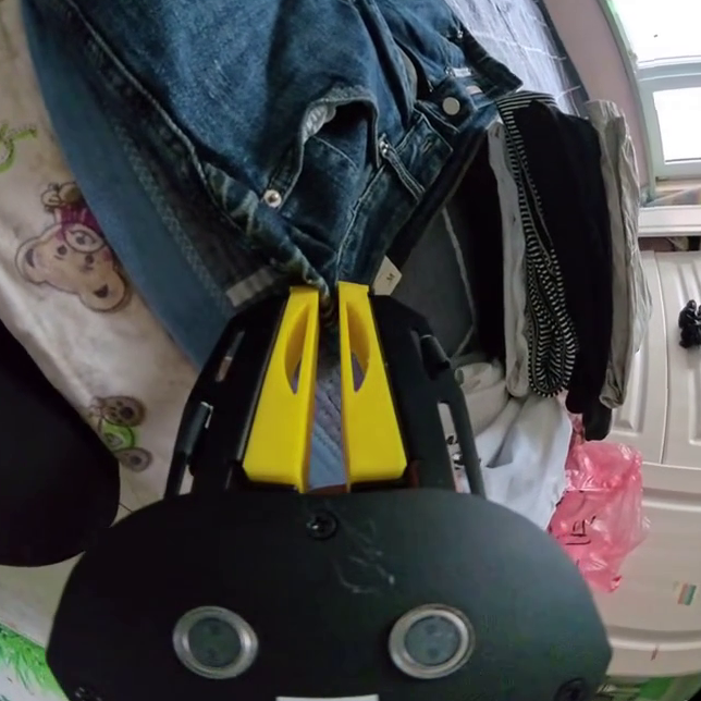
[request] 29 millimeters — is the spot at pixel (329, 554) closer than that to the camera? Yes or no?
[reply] no
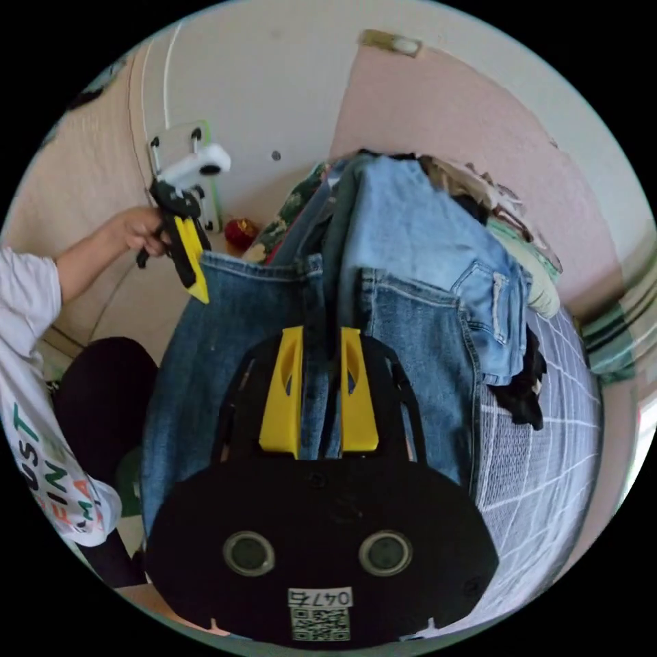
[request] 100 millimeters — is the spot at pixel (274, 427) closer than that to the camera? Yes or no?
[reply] yes
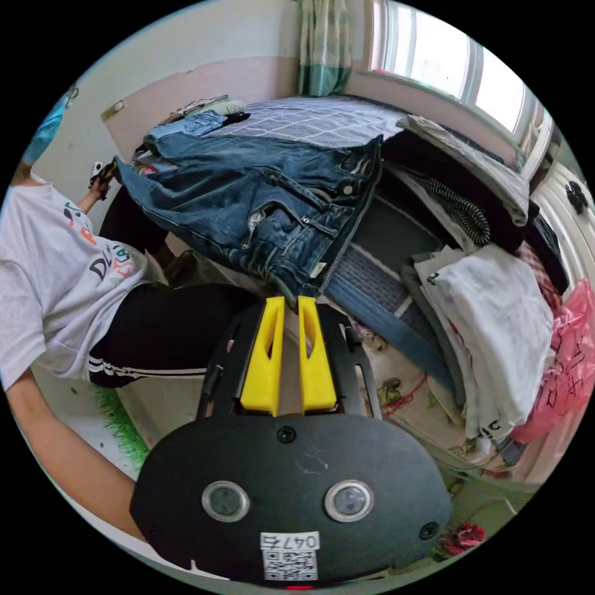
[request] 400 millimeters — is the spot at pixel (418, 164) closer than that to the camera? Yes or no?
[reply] yes
